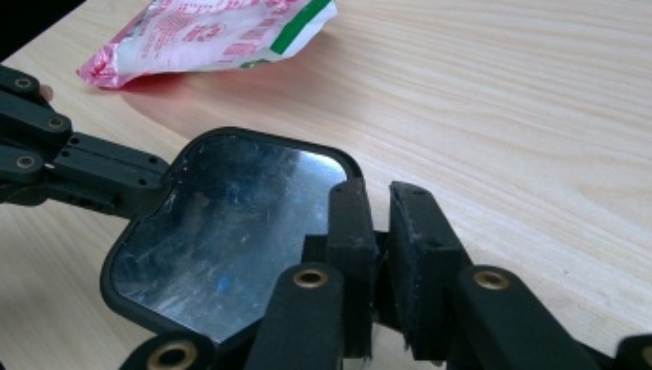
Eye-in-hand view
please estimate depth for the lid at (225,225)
11.5cm.

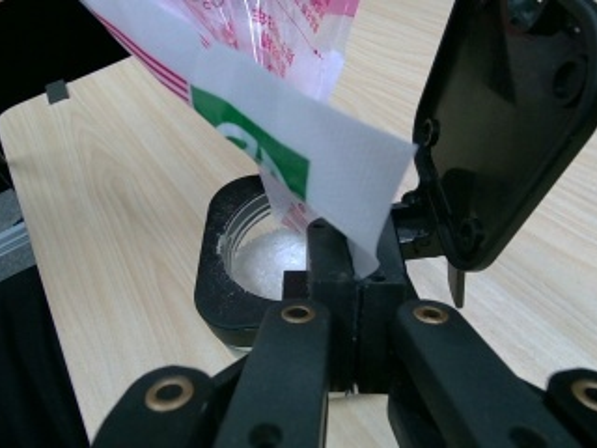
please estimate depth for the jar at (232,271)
15.7cm.

